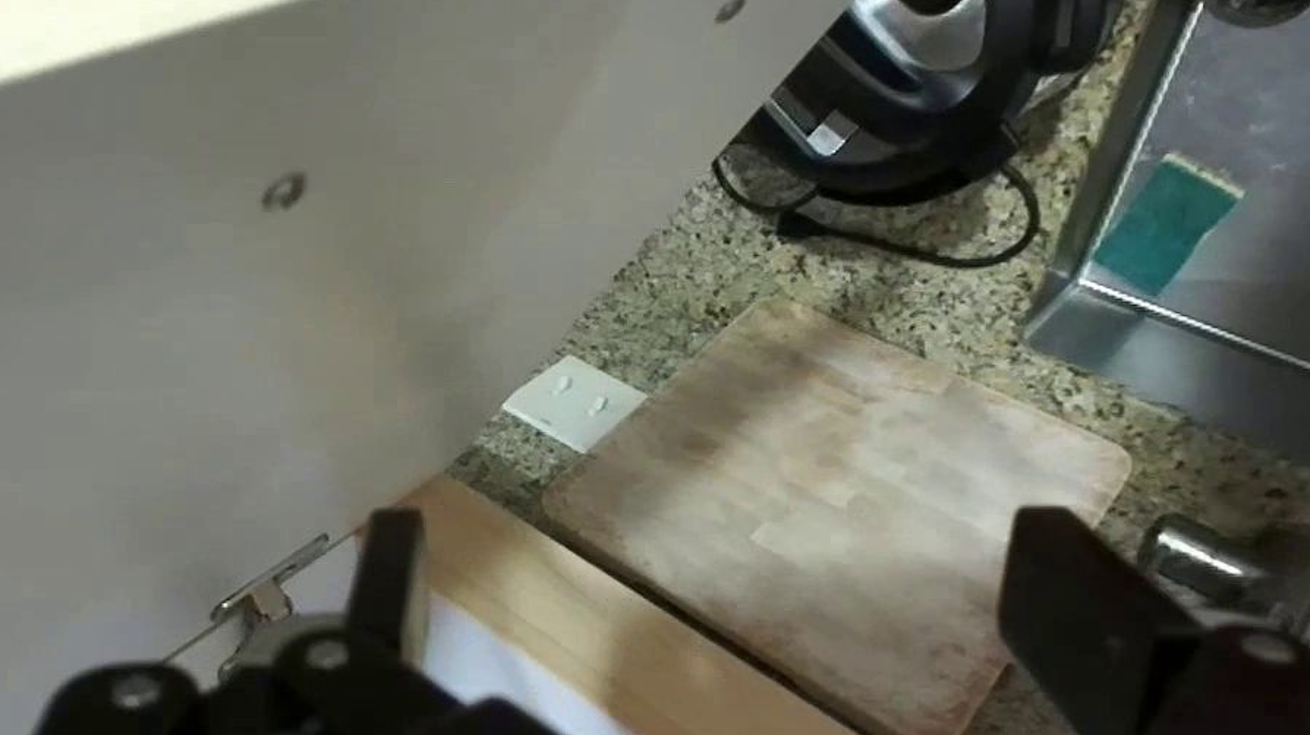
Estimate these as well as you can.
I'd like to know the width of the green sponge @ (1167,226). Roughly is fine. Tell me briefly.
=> The green sponge @ (1167,226): about 7 cm.
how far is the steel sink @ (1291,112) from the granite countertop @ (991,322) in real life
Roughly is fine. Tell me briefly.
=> Estimated: 28 cm.
